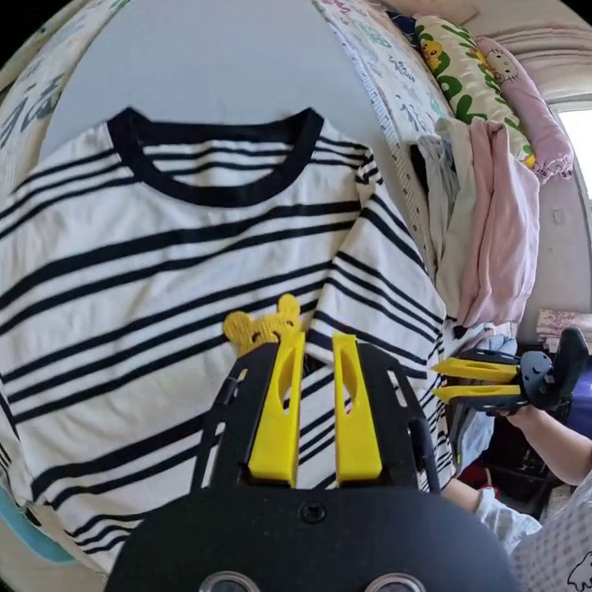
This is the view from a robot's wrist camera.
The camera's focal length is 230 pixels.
What's the z-distance of point (309, 275) from the camera (cm)?

22.4

Range to point (341, 183) (cm)?

25.6

Looking at this photo, what's the depth of point (231, 213) (cm)?

19.0

Give me the range from the camera to point (236, 291). I need it in cm.

18.7

Straight-line distance, point (149, 167) to point (236, 291) (cm)?

13.2

